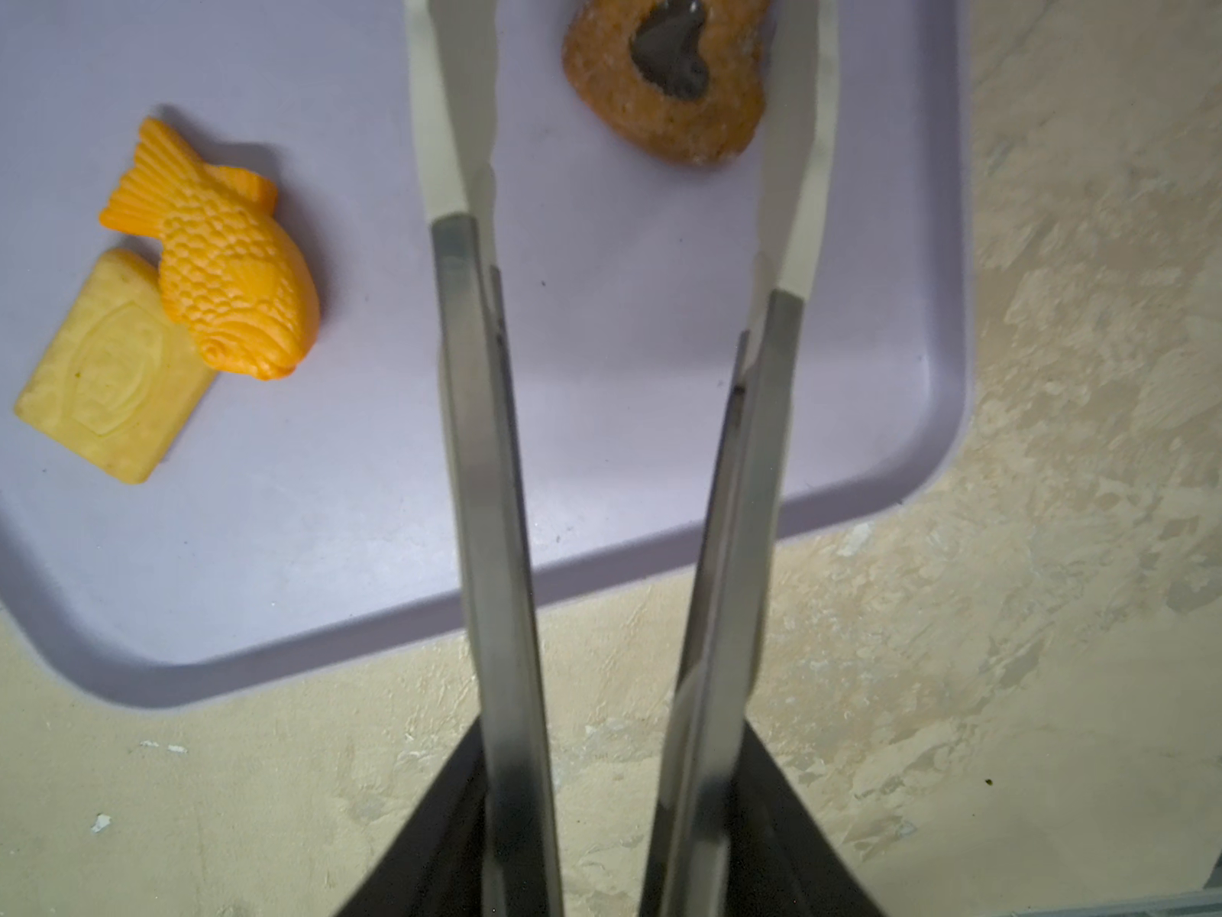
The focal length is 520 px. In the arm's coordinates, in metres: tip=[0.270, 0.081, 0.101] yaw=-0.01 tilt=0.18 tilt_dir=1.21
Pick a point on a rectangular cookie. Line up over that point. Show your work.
Rectangular cookie: pixel (122, 377)
Where the gripper would land: (599, 530)
Offset right in the picture ≈ -0.139 m
Offset up in the picture ≈ 0.053 m
Picture right, in the arm's axes = (cos(yaw), sin(yaw)) = (cos(-0.01), sin(-0.01)) = (1.000, -0.010)
Picture up, in the arm's axes = (-sin(yaw), cos(yaw)) = (0.010, 1.000)
Move = offset right × picture right + offset up × picture up = -0.139 × (1.000, -0.010) + 0.053 × (0.010, 1.000) = (-0.138, 0.054) m
Target = tip + move = (0.270, 0.081) + (-0.138, 0.054) = (0.132, 0.135) m
Length of the move = √((-0.138)² + 0.054²) = 0.148 m
Lined up already (within 0.02 m)? 0.148 ≥ 0.02, so no
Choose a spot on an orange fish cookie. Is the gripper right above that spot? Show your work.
Orange fish cookie: pixel (239, 291)
Where the gripper would land: (599, 530)
Offset right in the picture ≈ -0.095 m
Offset up in the picture ≈ 0.074 m
Picture right, in the arm's axes = (cos(yaw), sin(yaw)) = (cos(-0.01), sin(-0.01)) = (1.000, -0.010)
Picture up, in the arm's axes = (-sin(yaw), cos(yaw)) = (0.010, 1.000)
Move = offset right × picture right + offset up × picture up = -0.095 × (1.000, -0.010) + 0.074 × (0.010, 1.000) = (-0.094, 0.075) m
Target = tip + move = (0.270, 0.081) + (-0.094, 0.075) = (0.176, 0.156) m
Length of the move = √((-0.094)² + 0.075²) = 0.120 m
Lined up (within 0.02 m)? 0.120 ≥ 0.02, so no
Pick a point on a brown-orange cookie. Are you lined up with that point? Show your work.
Brown-orange cookie: pixel (697, 131)
Where the gripper would land: (599, 530)
Offset right in the picture ≈ 0.025 m
Offset up in the picture ≈ 0.112 m
Picture right, in the arm's axes = (cos(yaw), sin(yaw)) = (cos(-0.01), sin(-0.01)) = (1.000, -0.010)
Picture up, in the arm's axes = (-sin(yaw), cos(yaw)) = (0.010, 1.000)
Move = offset right × picture right + offset up × picture up = 0.025 × (1.000, -0.010) + 0.112 × (0.010, 1.000) = (0.026, 0.112) m
Target = tip + move = (0.270, 0.081) + (0.026, 0.112) = (0.296, 0.193) m
Length of the move = √(0.026² + 0.112²) = 0.115 m
Lined up (within 0.02 m)? 0.115 ≥ 0.02, so no
